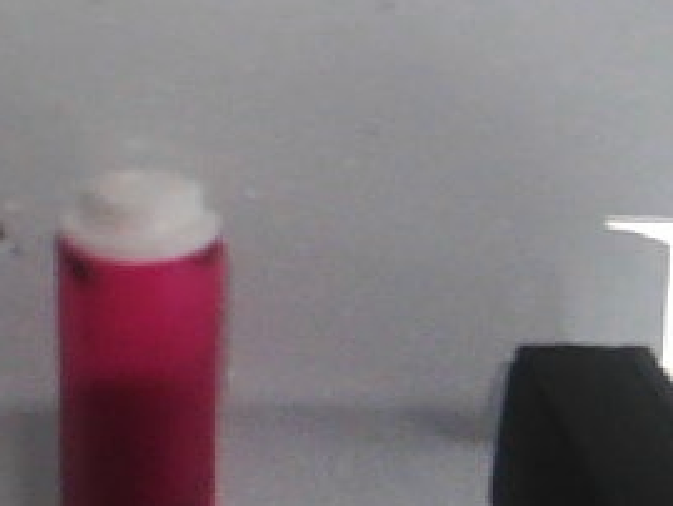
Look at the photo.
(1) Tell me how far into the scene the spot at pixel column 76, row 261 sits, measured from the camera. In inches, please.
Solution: 4.5 inches
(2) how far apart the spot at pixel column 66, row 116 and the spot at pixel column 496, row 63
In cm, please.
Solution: 4.4 centimetres
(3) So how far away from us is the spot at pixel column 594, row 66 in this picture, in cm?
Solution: 12.7 centimetres
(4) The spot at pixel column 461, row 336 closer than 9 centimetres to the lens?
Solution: no
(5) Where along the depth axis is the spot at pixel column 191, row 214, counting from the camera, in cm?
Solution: 12.2 centimetres
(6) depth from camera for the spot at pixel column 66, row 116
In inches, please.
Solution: 4.8 inches
